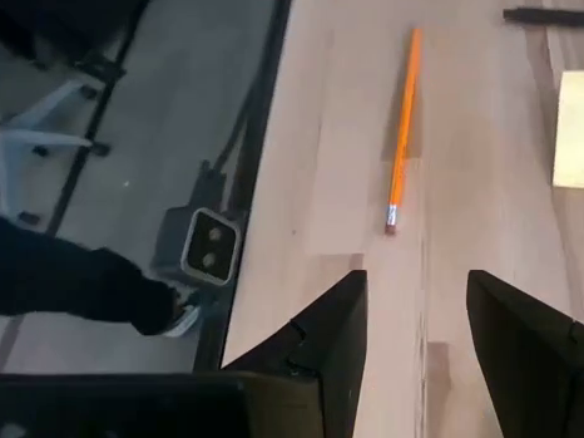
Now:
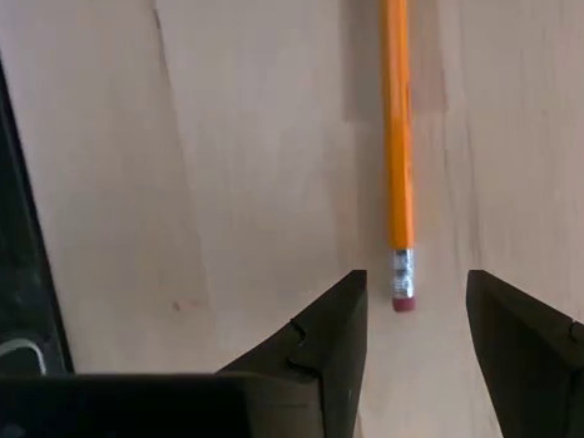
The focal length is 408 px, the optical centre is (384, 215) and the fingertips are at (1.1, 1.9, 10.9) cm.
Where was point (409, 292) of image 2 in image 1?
[393, 222]
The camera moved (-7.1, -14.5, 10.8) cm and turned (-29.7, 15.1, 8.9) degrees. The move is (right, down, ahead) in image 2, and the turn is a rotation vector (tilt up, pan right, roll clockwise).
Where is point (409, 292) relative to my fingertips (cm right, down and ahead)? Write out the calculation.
In image 1: (393, 222)
Lens distortion: small
Corrected for the turn = (393, 222) rotated by (29.7, -15.1, -8.9) degrees = (257, -5)
Parallax in y = -5 - 292 = -297 px
Pixels from centre = -5 - 215 = -220 px
Depth = (focal length · move down - pixels from centre · move ahead) / parallax = (408 · (-14.5) - (-220) · 10.8) / (-297) = (-5916 - (-2376)) / (-297) = -3540 / (-297) = 11.9 cm
Right of the camera = (x - centre x) · depth / focal length = (409 - 384) · 11.9 / 408 = 0.7 cm
Down from the camera = (y - centre y) · depth / focal length = (292 - 215) · 11.9 / 408 = 2.2 cm
From the fingertips = (right, down, depth) - fingertips = (0.7, 2.2, 11.9) - (1.1, 1.9, 10.9) = (-0.4, 0.3, 1.0) cm
Between the fingers? maybe
